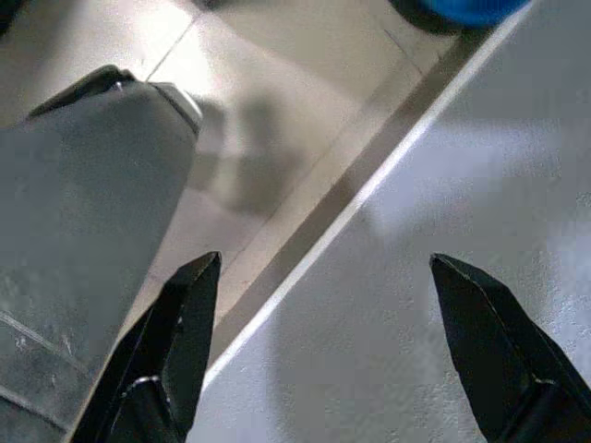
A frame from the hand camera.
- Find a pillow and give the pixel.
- I can't answer that: there isn't a pillow in the photo.
